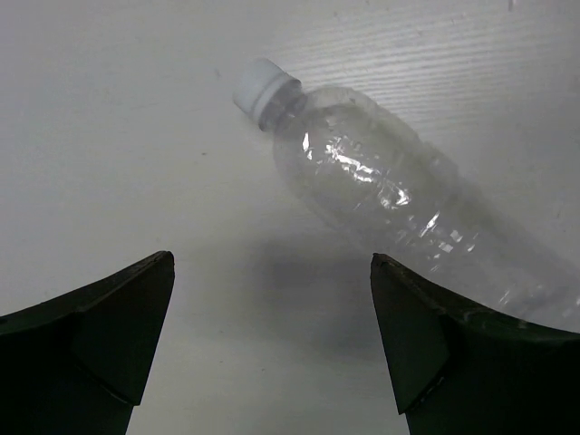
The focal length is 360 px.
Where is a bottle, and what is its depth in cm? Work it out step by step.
Position in the image: (355, 163)
Edges: (372, 252), (446, 157)
Size in pixels = √((446 - 372)² + (252 - 157)²) = 120 px
Actual size ≈ 7.1 cm
Distance from the camera = focal length · actual size / size in pixels = 360 · 7.1 / 120 = 21.3 cm
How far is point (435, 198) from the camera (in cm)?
20.9
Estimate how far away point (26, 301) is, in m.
0.31
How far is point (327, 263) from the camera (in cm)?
23.3
